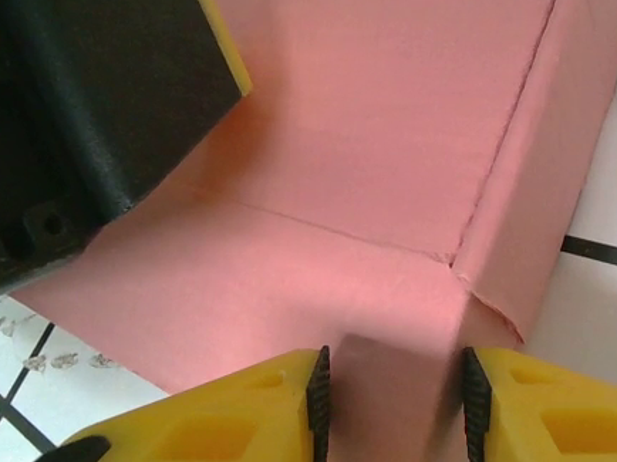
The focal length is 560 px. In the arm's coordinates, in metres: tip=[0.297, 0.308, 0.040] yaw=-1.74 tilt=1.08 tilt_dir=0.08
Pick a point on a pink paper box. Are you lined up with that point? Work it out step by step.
Pink paper box: at (403, 67)
Where the gripper would land if lowered vertically: (400, 379)
Error right in the image: about 0.007 m
Error up in the image: about 0.058 m
Image right, in the arm's axes = (cos(yaw), sin(yaw)) = (cos(-1.74), sin(-1.74)) = (-0.168, -0.986)
Image up, in the arm's axes = (-sin(yaw), cos(yaw)) = (0.986, -0.168)
Move = error right * image right + error up * image up = 0.007 * (-0.168, -0.986) + 0.058 * (0.986, -0.168) = (0.056, -0.017) m
Goal = tip + move = (0.297, 0.308) + (0.056, -0.017) = (0.353, 0.291) m
Distance to move = sqrt(0.056^2 + (-0.017)^2) = 0.059 m
Lined up (within 0.02 m)? 0.059 >= 0.02, so no
